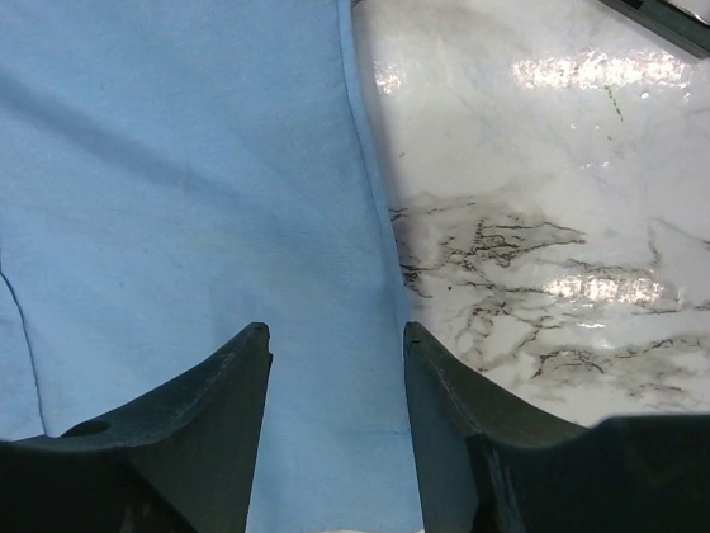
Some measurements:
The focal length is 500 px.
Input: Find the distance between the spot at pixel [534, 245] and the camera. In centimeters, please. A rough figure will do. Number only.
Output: 19
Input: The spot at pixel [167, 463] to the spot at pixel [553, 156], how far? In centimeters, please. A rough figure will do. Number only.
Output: 16
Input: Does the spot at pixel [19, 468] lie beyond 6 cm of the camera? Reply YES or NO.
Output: NO.
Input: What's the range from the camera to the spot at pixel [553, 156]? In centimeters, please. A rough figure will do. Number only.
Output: 18
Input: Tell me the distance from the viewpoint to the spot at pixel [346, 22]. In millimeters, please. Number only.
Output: 183
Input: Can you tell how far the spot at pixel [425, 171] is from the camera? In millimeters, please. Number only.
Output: 192
